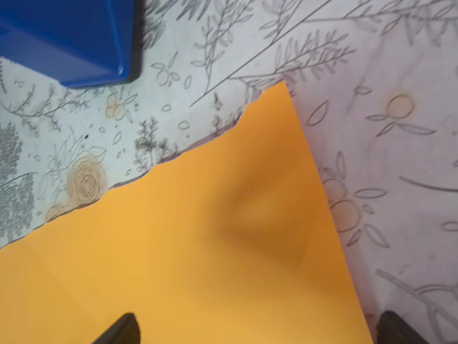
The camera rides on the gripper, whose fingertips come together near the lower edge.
Lateral offset, tool tip to the orange paper at x=208, y=247? -> 0.023m to the left.
i need the depth for the orange paper at x=208, y=247 -> About 0.129m.
